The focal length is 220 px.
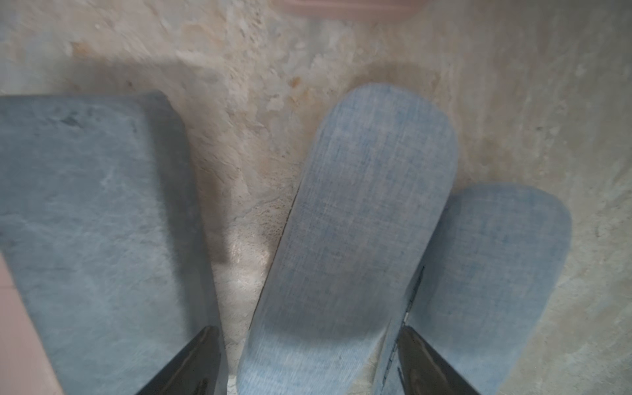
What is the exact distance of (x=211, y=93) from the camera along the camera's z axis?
0.11 meters

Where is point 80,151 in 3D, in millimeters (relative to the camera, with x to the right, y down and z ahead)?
(-79, -18, 77)

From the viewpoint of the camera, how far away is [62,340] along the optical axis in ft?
0.32

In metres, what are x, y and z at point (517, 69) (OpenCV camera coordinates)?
(0.101, -0.061, 0.107)

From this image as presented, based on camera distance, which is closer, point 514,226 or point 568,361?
point 514,226

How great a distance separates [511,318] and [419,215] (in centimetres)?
6.6

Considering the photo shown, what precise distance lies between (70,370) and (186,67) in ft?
0.47

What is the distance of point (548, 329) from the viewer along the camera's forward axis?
0.15 metres

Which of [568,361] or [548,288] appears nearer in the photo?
[548,288]

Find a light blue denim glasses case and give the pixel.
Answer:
(359, 223)

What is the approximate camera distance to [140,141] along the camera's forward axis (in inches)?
3.07

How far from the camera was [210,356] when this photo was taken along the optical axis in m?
0.08

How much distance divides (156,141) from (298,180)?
6.4cm

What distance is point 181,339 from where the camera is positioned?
99mm

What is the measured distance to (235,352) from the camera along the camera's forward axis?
147 millimetres

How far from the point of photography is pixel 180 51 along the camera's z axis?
0.10 metres

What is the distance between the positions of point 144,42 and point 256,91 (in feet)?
0.17
